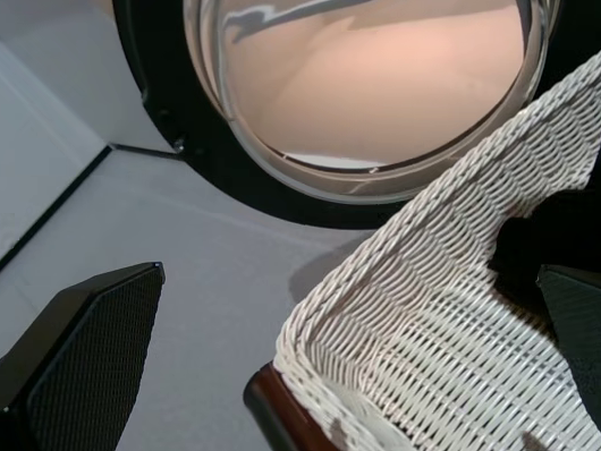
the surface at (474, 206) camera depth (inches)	11.6
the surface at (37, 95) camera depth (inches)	56.7
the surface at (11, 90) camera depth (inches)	54.5
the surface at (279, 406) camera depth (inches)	11.2
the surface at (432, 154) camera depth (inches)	14.0
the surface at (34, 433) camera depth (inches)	2.4
